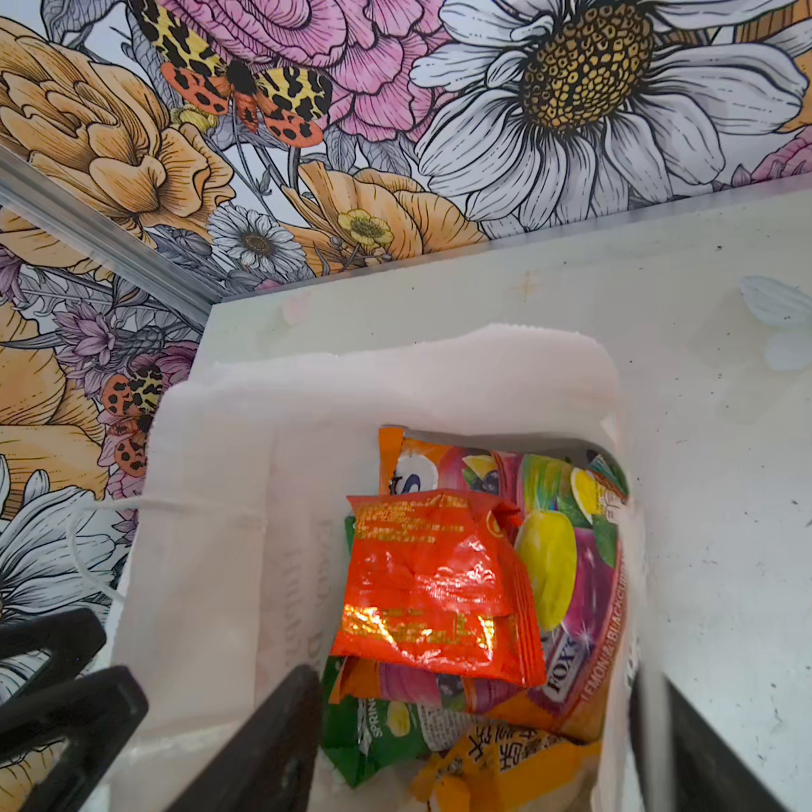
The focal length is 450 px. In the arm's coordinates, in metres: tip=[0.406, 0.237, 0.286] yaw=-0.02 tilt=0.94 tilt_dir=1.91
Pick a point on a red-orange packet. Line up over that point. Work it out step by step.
Red-orange packet: pixel (434, 585)
Going straight down, the gripper lands at: (633, 645)
Error right in the picture ≈ -0.052 m
Error up in the picture ≈ 0.027 m
Picture right, in the arm's axes = (cos(yaw), sin(yaw)) = (cos(-0.02), sin(-0.02)) = (1.000, -0.020)
Picture up, in the arm's axes = (-sin(yaw), cos(yaw)) = (0.020, 1.000)
Move = error right · picture right + error up · picture up = -0.052 · (1.000, -0.020) + 0.027 · (0.020, 1.000) = (-0.051, 0.028) m
Target = tip + move = (0.406, 0.237) + (-0.051, 0.028) = (0.355, 0.265) m
Length of the move = √((-0.051)² + 0.028²) = 0.058 m
Lined up before the move (within 0.02 m)? 0.058 ≥ 0.02, so no
